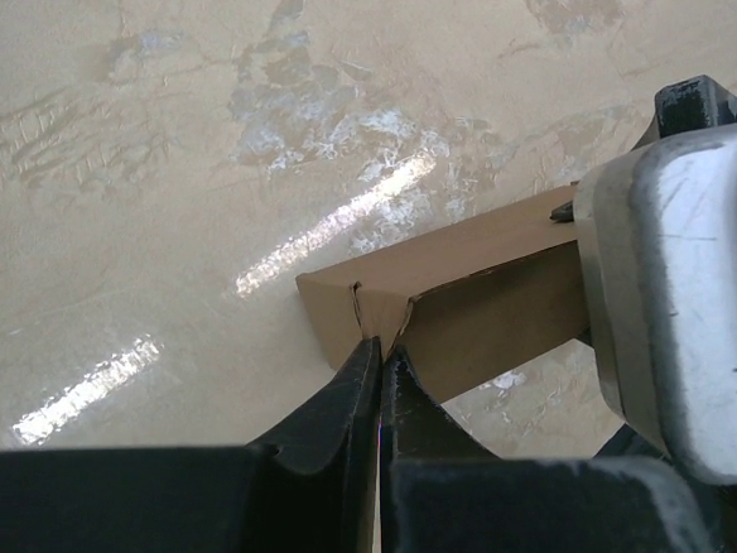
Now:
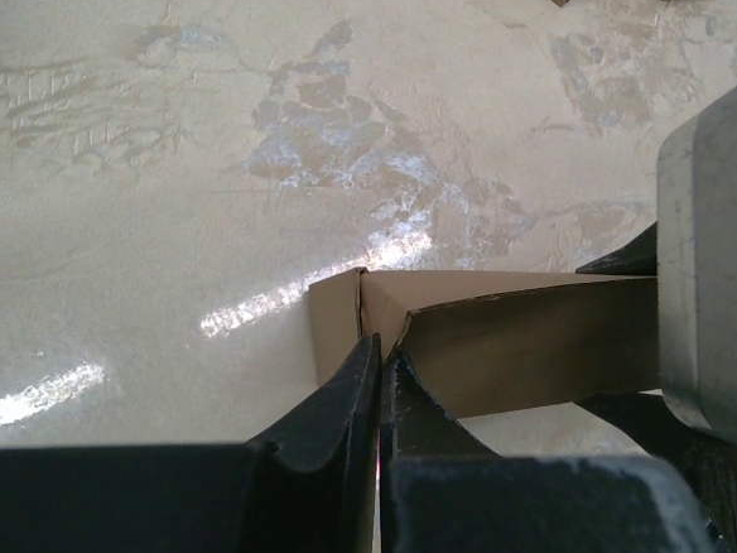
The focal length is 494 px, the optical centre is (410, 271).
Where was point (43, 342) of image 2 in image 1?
[103, 354]
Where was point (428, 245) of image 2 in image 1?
[417, 195]
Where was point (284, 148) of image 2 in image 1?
[265, 133]
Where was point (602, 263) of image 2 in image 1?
moved
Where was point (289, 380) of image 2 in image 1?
[317, 343]
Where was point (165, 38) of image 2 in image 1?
[128, 50]
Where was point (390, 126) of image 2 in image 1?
[360, 87]
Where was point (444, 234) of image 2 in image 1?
[431, 181]
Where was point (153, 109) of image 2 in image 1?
[136, 124]
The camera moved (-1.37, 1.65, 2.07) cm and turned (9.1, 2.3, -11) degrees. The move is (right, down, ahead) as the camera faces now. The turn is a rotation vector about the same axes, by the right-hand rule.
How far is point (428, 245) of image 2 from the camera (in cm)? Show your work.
In image 1: (417, 195)
Lens distortion: small
Without the rotation = (417, 195) rotated by (-9.1, -2.3, 11) degrees = (404, 274)
Shift in y = 274 - 245 = 29 px
Pixels from centre = 274 - 271 = 3 px
Depth = (focal length × move down - pixels from centre × move ahead) / shift = (494 × 1.65 - 3 × 2.07) / 29 = (815.1 - 6.21) / 29 = 808.89 / 29 = 27.9 cm
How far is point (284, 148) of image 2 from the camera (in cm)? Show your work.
In image 1: (265, 133)
Lens distortion: small
Without the rotation = (265, 133) rotated by (-9.1, -2.3, 11) degrees = (270, 187)
Shift in y = 187 - 148 = 39 px
Pixels from centre = 187 - 271 = -84 px
Depth = (focal length × move down - pixels from centre × move ahead) / shift = (494 × 1.65 - (-84) × 2.07) / 39 = (815.1 - (-173.88)) / 39 = 988.98 / 39 = 25.4 cm
